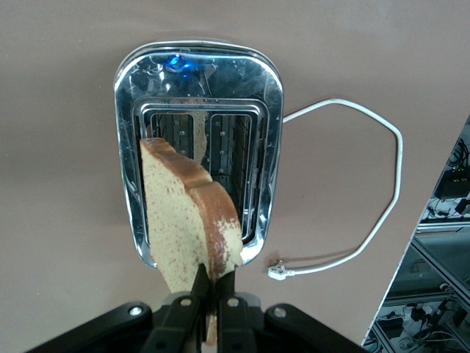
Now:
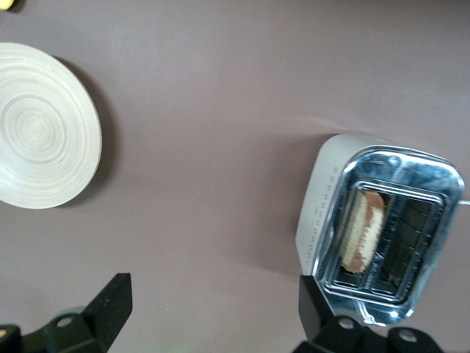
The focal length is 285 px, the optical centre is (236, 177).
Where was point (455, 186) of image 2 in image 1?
[272, 85]
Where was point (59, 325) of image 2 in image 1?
on the gripper
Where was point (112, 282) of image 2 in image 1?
on the gripper
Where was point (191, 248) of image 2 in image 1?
[34, 222]
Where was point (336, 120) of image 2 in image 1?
[154, 19]
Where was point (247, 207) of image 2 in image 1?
[82, 159]
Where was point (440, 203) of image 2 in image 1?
[260, 113]
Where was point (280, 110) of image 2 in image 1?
[70, 17]
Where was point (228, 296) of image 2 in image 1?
[103, 261]
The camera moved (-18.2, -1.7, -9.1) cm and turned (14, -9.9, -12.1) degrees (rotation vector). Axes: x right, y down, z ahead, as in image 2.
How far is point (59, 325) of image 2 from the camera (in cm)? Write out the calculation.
Same point in image 1: it moves with the camera, so can't triangulate
Depth by eye ≈ 10.1 cm
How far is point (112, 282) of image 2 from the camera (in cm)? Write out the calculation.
Same point in image 1: it moves with the camera, so can't triangulate
Depth by eye ≈ 13.8 cm
